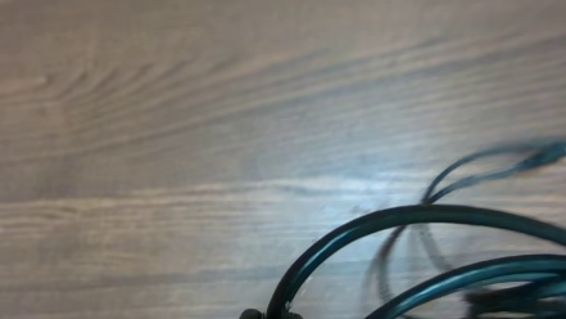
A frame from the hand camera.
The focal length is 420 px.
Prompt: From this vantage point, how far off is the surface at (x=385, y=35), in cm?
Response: 38.6 centimetres, roughly.

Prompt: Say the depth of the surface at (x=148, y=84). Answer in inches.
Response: Roughly 15.2 inches.

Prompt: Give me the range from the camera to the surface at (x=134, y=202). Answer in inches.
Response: 14.0 inches.

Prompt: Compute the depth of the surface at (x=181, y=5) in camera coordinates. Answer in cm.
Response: I'd say 40.7 centimetres.

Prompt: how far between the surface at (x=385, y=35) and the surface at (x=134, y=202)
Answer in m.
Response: I get 0.268 metres.

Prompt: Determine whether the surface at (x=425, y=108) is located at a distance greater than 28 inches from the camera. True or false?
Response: False.

